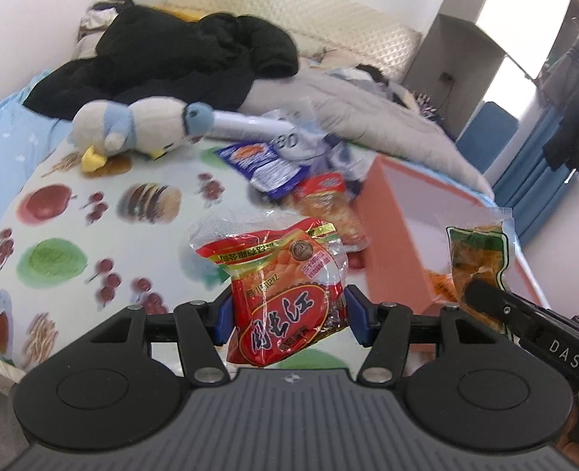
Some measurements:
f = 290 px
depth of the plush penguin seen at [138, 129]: 40.6 centimeters
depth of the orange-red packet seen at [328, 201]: 50.7 centimeters
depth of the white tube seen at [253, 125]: 58.0 centimeters
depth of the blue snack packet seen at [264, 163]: 54.4 centimeters
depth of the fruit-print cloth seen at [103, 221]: 34.8 centimeters
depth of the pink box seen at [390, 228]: 40.6 centimeters
